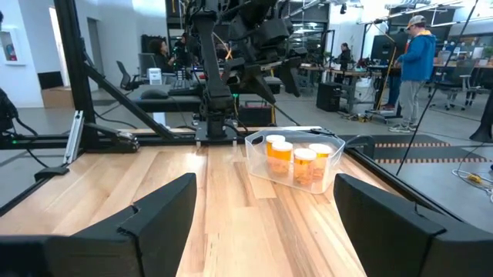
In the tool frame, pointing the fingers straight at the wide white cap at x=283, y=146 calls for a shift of 6.9 cm right and 14.8 cm down.
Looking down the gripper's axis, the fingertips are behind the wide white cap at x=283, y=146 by 40.4 cm.
